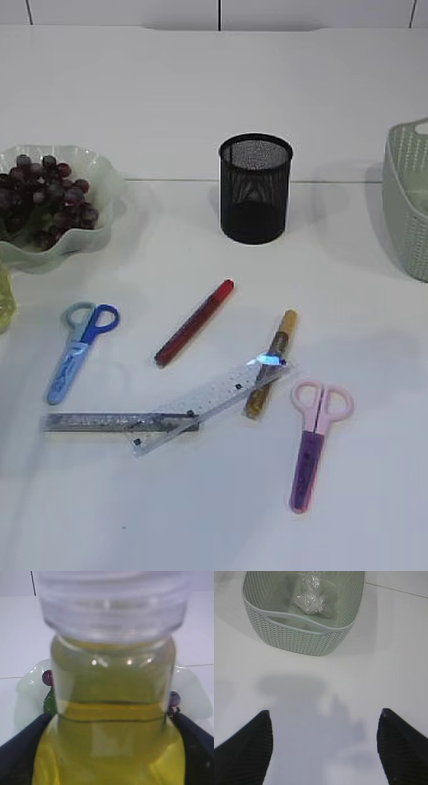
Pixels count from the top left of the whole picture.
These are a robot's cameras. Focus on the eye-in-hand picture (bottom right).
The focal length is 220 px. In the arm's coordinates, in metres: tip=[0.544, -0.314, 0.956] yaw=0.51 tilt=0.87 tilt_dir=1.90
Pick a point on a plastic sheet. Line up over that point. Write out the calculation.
Plastic sheet: at (311, 595)
Going straight down, the gripper lands at: (292, 745)
Offset right in the image ~ 0.018 m
Offset up in the image ~ 0.226 m
Image right, in the arm's axes = (cos(yaw), sin(yaw)) = (cos(0.51), sin(0.51)) = (0.873, 0.488)
Image up, in the arm's axes = (-sin(yaw), cos(yaw)) = (-0.488, 0.873)
Move = offset right * image right + offset up * image up = 0.018 * (0.873, 0.488) + 0.226 * (-0.488, 0.873) = (-0.095, 0.206) m
Target = tip + move = (0.544, -0.314) + (-0.095, 0.206) = (0.449, -0.108) m
Distance to move = sqrt((-0.095)**2 + 0.206**2) = 0.227 m
Lined up before moving (within 0.02 m)? 0.227 >= 0.02, so no
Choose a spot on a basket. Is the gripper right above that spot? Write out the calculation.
Basket: at (299, 638)
Going straight down, the gripper lands at: (292, 745)
Offset right in the image ~ -0.003 m
Offset up in the image ~ 0.130 m
Image right, in the arm's axes = (cos(yaw), sin(yaw)) = (cos(0.51), sin(0.51)) = (0.873, 0.488)
Image up, in the arm's axes = (-sin(yaw), cos(yaw)) = (-0.488, 0.873)
Move = offset right * image right + offset up * image up = -0.003 * (0.873, 0.488) + 0.130 * (-0.488, 0.873) = (-0.066, 0.112) m
Target = tip + move = (0.544, -0.314) + (-0.066, 0.112) = (0.478, -0.202) m
Distance to move = sqrt((-0.066)**2 + 0.112**2) = 0.130 m
Lined up (within 0.02 m)? 0.130 >= 0.02, so no
